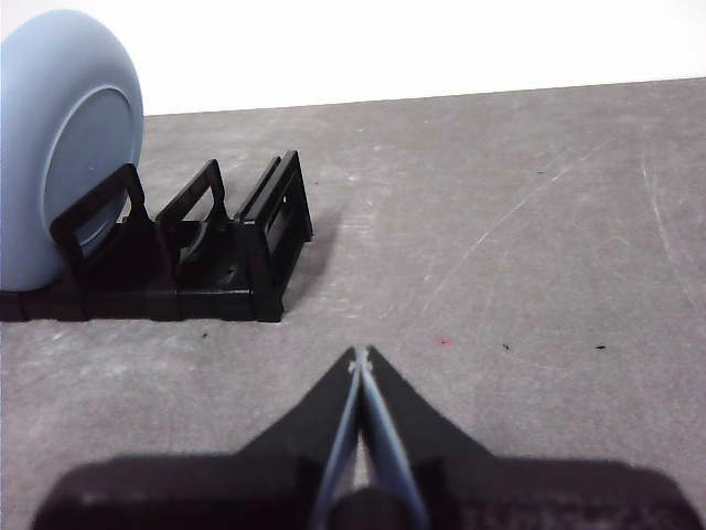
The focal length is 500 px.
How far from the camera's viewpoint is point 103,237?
0.39 metres

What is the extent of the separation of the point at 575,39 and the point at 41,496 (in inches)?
29.05

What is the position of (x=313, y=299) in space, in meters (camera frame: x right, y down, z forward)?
(-0.034, 0.026, 0.355)

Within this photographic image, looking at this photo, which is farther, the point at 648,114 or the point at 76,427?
the point at 648,114

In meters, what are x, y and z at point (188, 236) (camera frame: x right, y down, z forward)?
(-0.148, -0.023, 0.425)

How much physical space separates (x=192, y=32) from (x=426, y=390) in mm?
670

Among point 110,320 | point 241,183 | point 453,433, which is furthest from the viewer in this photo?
point 241,183

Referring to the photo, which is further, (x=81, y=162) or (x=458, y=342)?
(x=81, y=162)

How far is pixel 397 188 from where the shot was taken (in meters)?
0.49

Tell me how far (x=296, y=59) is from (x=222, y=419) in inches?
23.49

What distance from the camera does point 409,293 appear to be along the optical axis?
1.143ft

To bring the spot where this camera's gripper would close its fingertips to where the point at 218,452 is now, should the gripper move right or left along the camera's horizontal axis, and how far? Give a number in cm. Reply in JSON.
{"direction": "left", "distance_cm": 7.3}

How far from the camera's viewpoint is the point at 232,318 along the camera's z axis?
0.34 metres

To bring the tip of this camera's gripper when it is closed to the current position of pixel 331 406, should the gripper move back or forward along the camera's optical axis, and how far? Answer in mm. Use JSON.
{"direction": "back", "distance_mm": 39}

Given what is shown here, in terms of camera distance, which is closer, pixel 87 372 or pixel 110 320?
pixel 87 372

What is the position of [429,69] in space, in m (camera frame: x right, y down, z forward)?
(0.097, -0.278, 0.713)

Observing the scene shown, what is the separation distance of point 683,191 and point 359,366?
0.42 m

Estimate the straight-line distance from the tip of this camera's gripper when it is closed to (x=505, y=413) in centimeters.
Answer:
15.2

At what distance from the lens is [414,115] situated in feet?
2.19

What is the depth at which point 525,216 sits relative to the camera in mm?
416

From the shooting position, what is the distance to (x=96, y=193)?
36.3cm

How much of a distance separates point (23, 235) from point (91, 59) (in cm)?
11.7

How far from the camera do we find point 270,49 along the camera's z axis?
727 mm

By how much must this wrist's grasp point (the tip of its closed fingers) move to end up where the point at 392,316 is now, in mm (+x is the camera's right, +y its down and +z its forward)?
(20, 9, 196)

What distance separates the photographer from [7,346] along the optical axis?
345 mm

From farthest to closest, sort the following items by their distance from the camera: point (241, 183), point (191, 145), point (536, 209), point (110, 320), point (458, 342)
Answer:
1. point (191, 145)
2. point (241, 183)
3. point (536, 209)
4. point (110, 320)
5. point (458, 342)

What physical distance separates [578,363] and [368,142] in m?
0.40
